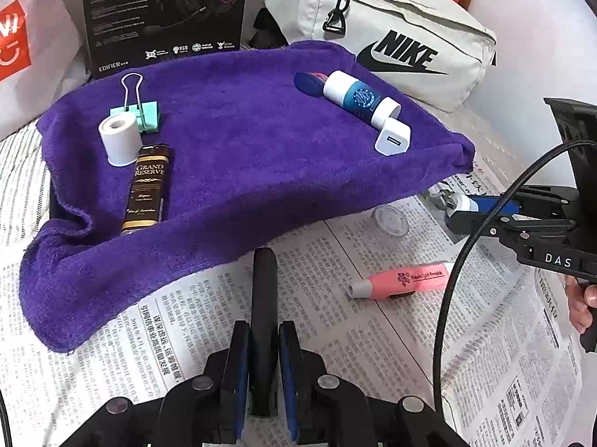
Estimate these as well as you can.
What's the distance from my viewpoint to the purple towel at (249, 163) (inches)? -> 7.4 in
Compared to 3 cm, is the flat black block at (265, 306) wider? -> no
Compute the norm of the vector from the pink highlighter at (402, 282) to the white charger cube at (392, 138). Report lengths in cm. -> 13.3 cm
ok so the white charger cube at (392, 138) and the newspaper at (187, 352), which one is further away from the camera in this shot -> the white charger cube
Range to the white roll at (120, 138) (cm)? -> 15.6 cm
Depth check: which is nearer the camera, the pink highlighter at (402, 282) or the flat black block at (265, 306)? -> the flat black block
